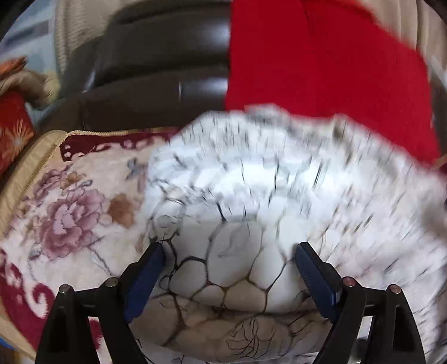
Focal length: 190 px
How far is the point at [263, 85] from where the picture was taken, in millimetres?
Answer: Its depth is about 395 millimetres.
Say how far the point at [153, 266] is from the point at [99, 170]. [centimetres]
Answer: Roughly 26.6 centimetres in a straight line.
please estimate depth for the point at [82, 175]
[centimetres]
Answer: 26.5 centimetres.
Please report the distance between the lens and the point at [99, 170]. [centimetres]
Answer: Depth: 27.5 centimetres.
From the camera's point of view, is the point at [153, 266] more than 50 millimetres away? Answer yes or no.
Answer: Yes.
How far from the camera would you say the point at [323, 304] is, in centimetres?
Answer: About 6.5 centimetres.
